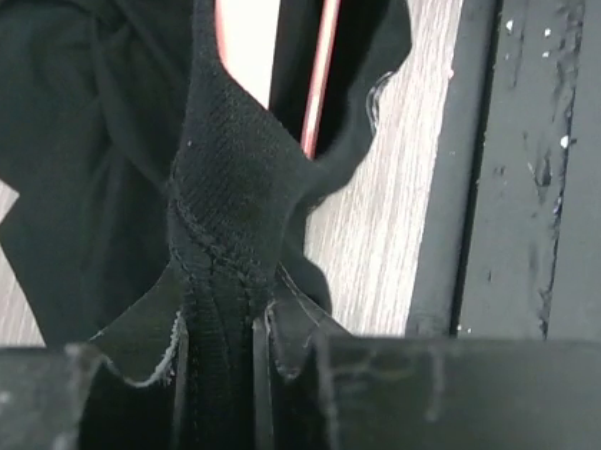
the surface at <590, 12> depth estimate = 44 centimetres.
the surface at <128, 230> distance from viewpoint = 39 centimetres.
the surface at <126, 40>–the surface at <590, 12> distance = 36 centimetres.
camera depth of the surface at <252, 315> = 10 centimetres.
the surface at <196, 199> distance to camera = 11 centimetres.
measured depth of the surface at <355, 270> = 43 centimetres.
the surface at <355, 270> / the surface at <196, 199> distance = 32 centimetres.
